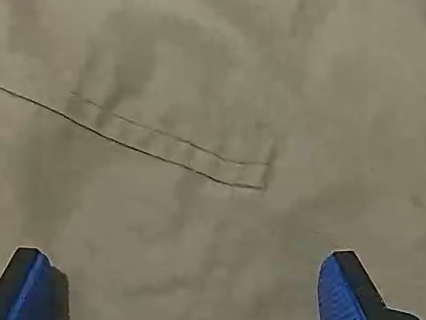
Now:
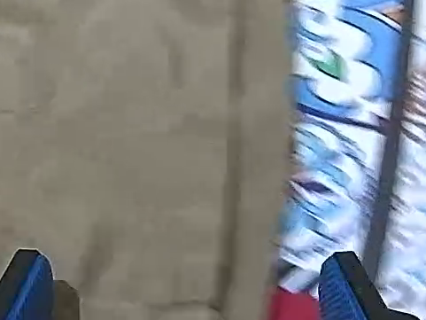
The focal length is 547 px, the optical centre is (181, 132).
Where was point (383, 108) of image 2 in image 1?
hidden
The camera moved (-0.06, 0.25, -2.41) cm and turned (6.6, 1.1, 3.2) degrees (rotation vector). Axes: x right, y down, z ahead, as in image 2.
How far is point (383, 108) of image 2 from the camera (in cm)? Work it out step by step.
In image 1: hidden, so can't triangulate
Depth ≈ 20.5 cm
